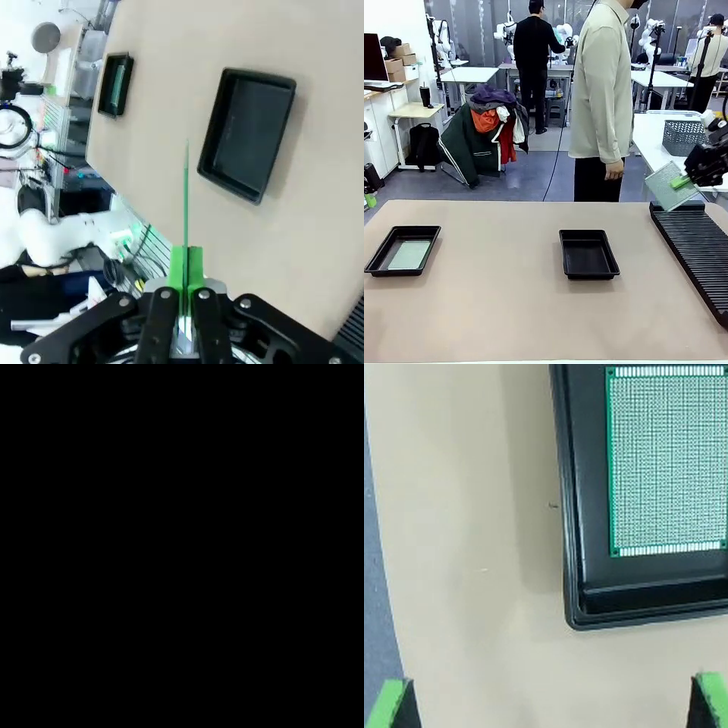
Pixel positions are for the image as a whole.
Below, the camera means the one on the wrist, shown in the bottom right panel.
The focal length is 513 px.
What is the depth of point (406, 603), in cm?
33.7
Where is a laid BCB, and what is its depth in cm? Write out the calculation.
Pixel: (671, 463)
Edge pixels: (668, 366), (668, 552)
Apparent span = 552 - 366 = 186 px
Real span ≈ 11.9 cm
Distance = focal length · real span / apparent span = 513 · 11.9 / 186 = 32.8 cm
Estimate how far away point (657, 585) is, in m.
0.335
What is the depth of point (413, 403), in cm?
29.6
